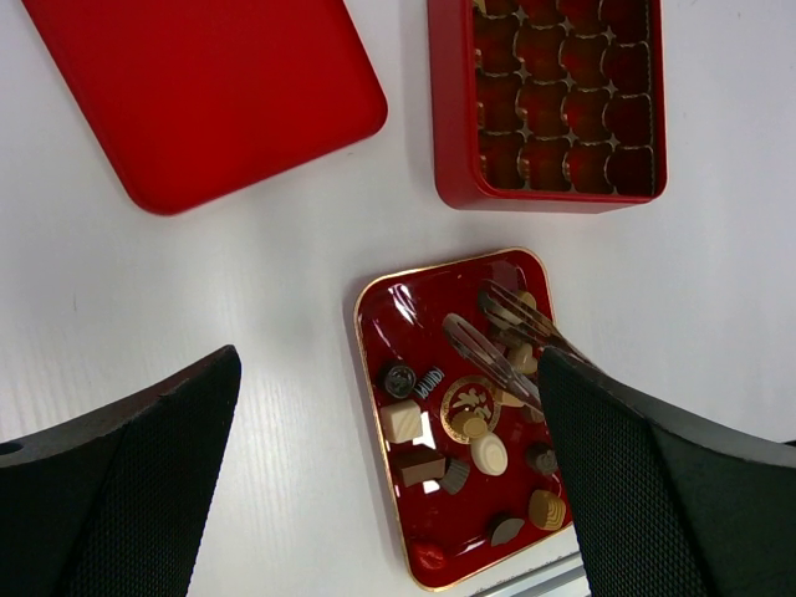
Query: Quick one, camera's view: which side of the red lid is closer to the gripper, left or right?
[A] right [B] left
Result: [A]
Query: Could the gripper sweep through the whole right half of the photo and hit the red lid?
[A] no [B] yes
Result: [A]
